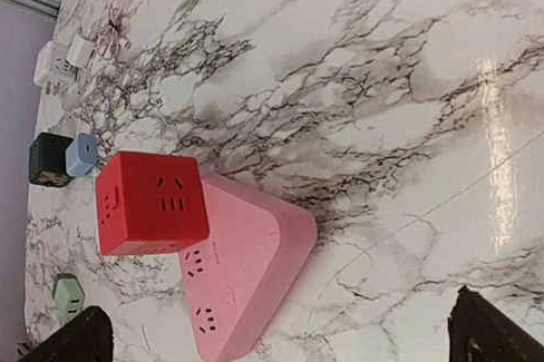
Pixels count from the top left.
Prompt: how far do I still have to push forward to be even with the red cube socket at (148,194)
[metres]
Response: 0.130 m.

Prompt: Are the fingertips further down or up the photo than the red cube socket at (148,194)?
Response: The fingertips are further down in the photo.

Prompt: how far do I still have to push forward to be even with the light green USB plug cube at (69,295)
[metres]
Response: 0.216 m.

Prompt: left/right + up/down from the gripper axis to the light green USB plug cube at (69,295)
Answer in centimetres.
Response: Go 24.9 cm left and 26.4 cm down.

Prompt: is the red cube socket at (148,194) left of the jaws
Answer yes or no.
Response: Yes.

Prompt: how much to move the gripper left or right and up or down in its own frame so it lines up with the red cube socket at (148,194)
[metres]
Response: Move the gripper 0.077 m left and 0.046 m down.

